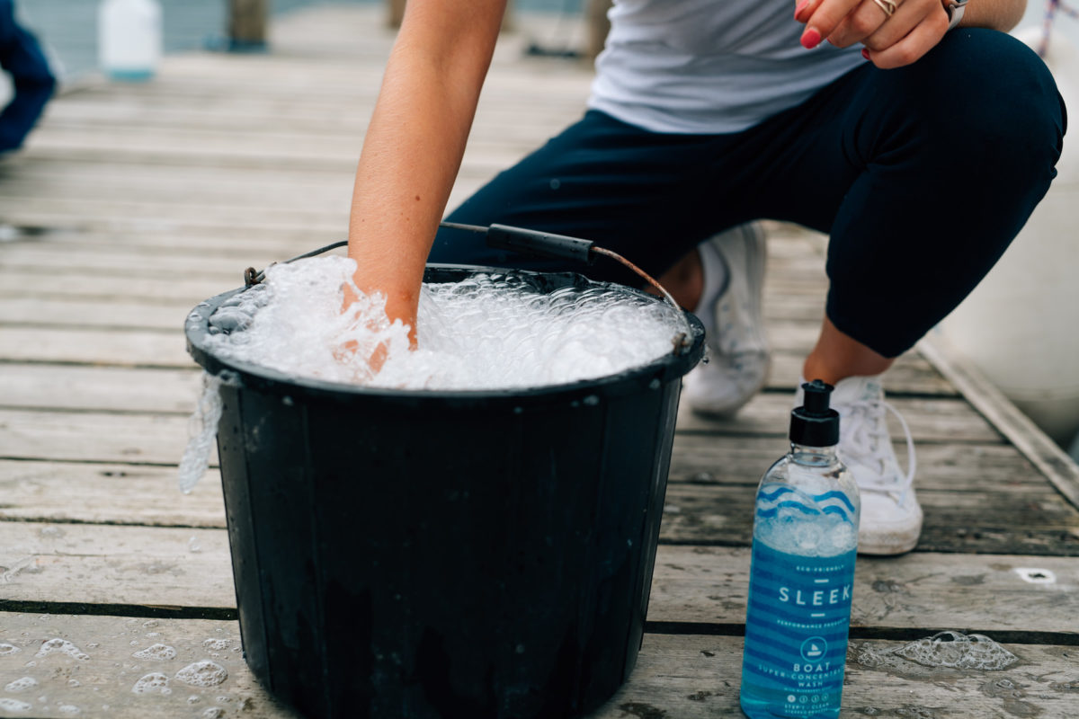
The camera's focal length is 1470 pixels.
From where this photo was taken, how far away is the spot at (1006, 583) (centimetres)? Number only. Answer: 119.8
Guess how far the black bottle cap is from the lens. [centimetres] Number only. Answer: 98.3
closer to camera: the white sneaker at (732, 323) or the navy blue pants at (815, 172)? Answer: navy blue pants
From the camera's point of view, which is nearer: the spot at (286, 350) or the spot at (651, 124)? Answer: spot at (286, 350)
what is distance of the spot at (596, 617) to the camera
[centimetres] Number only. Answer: 97.7
